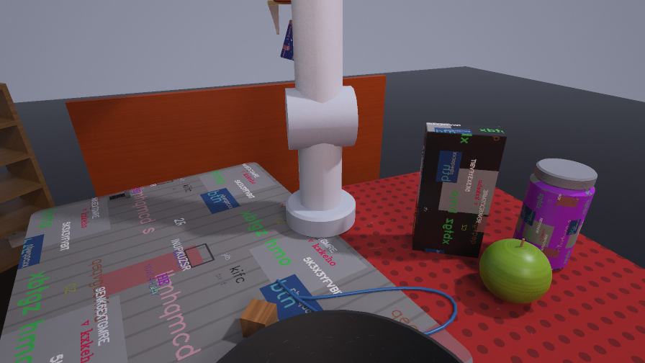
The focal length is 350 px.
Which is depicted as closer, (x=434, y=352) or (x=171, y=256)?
(x=434, y=352)

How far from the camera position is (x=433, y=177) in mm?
436

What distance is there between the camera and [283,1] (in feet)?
2.417

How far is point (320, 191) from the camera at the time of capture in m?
0.504

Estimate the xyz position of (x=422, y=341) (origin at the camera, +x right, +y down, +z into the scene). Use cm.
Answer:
(8.8, 14.1, 30.9)

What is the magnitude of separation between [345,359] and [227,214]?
12.71 inches

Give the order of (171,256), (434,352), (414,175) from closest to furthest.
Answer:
(434,352), (171,256), (414,175)

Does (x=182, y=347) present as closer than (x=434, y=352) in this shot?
No

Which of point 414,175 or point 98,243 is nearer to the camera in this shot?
point 98,243

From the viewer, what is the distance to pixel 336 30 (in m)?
0.427

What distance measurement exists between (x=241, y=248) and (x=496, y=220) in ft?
1.296

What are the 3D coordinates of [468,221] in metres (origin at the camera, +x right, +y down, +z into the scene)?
(0.188, 0.051, 0.452)

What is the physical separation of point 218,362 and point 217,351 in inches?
2.63

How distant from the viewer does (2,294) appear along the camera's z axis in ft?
4.202

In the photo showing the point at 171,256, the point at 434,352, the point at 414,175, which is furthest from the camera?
the point at 414,175

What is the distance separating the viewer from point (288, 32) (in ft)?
2.621

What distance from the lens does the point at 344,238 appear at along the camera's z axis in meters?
0.517

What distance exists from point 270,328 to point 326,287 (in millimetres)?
121

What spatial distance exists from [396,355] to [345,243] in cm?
20.1

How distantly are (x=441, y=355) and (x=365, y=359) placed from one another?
7.1 centimetres

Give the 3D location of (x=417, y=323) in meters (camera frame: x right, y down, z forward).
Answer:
(0.102, 0.153, 0.377)

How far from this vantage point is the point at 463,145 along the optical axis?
0.411 metres

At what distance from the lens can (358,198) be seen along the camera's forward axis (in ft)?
2.043
